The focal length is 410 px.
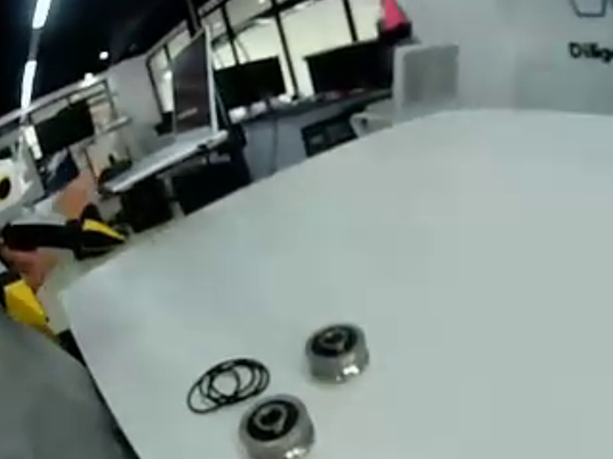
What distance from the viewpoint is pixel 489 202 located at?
0.45 m

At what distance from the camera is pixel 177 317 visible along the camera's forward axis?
38.8cm

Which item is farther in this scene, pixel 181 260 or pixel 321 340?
pixel 181 260

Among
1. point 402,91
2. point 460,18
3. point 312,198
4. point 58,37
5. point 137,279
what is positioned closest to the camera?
point 137,279

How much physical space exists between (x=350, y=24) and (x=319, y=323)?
3.68 metres

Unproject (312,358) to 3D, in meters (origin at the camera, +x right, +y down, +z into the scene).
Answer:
(0.003, 0.083, 0.253)

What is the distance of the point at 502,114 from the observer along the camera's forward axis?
98.8cm

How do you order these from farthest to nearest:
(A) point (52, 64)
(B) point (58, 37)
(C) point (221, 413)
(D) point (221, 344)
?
1. (A) point (52, 64)
2. (B) point (58, 37)
3. (D) point (221, 344)
4. (C) point (221, 413)

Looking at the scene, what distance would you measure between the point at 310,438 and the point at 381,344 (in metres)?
0.09

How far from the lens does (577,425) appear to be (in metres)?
0.16

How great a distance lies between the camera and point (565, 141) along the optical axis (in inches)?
25.49

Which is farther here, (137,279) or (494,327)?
(137,279)

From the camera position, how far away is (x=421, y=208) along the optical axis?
486mm

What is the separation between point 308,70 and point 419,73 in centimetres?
207.5

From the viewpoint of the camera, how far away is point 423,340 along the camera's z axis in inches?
10.46

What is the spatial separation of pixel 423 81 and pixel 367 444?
1813mm

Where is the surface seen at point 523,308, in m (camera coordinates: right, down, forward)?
(0.160, 0.055, 0.264)

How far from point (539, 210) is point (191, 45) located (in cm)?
81.0

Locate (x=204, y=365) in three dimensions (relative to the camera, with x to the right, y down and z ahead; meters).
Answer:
(-0.083, 0.107, 0.304)

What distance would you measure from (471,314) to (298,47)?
4.10 meters

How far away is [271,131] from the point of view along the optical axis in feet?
7.89

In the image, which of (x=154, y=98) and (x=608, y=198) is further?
(x=154, y=98)

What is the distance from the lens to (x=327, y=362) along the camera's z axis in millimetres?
247
